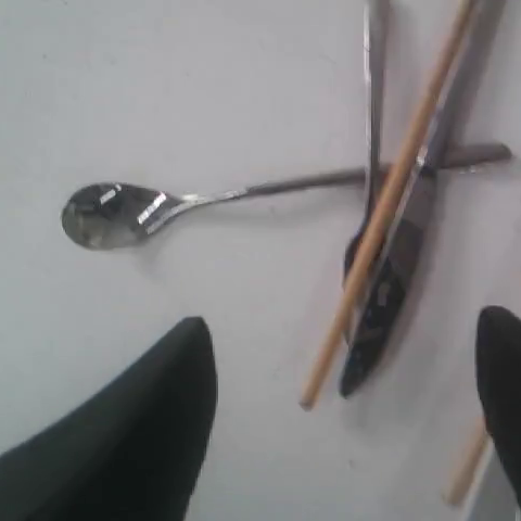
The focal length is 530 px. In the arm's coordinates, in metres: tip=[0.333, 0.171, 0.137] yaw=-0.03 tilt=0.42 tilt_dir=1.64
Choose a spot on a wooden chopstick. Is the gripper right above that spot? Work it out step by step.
Wooden chopstick: at (385, 207)
Where the gripper would land: (340, 324)
Error right in the picture ~ 0.019 m
Error up in the picture ~ 0.054 m
Picture right, in the arm's axes = (cos(yaw), sin(yaw)) = (cos(-0.03), sin(-0.03)) = (1.000, -0.030)
Picture up, in the arm's axes = (-sin(yaw), cos(yaw)) = (0.030, 1.000)
Move = error right * picture right + error up * picture up = 0.019 * (1.000, -0.030) + 0.054 * (0.030, 1.000) = (0.021, 0.053) m
Goal = tip + move = (0.333, 0.171) + (0.021, 0.053) = (0.354, 0.224) m
Length of the move = sqrt(0.021**2 + 0.053**2) = 0.057 m
Lined up (within 0.02 m)? 0.057 >= 0.02, so no
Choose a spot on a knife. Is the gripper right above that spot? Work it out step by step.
Knife: at (382, 296)
Where the gripper would land: (340, 324)
Error right in the picture ~ 0.020 m
Error up in the picture ~ 0.013 m
Picture right, in the arm's axes = (cos(yaw), sin(yaw)) = (cos(-0.03), sin(-0.03)) = (1.000, -0.030)
Picture up, in the arm's axes = (-sin(yaw), cos(yaw)) = (0.030, 1.000)
Move = error right * picture right + error up * picture up = 0.020 * (1.000, -0.030) + 0.013 * (0.030, 1.000) = (0.020, 0.012) m
Goal = tip + move = (0.333, 0.171) + (0.020, 0.012) = (0.353, 0.183) m
Length of the move = sqrt(0.020**2 + 0.012**2) = 0.023 m
Lined up (within 0.02 m)? 0.023 >= 0.02, so no
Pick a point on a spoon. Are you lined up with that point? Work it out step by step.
Spoon: at (114, 212)
Where the gripper would land: (340, 324)
Error right in the picture ~ -0.112 m
Error up in the picture ~ 0.051 m
Picture right, in the arm's axes = (cos(yaw), sin(yaw)) = (cos(-0.03), sin(-0.03)) = (1.000, -0.030)
Picture up, in the arm's axes = (-sin(yaw), cos(yaw)) = (0.030, 1.000)
Move = error right * picture right + error up * picture up = -0.112 * (1.000, -0.030) + 0.051 * (0.030, 1.000) = (-0.110, 0.054) m
Goal = tip + move = (0.333, 0.171) + (-0.110, 0.054) = (0.223, 0.225) m
Length of the move = sqrt((-0.110)**2 + 0.054**2) = 0.123 m
Lined up (within 0.02 m)? 0.123 >= 0.02, so no
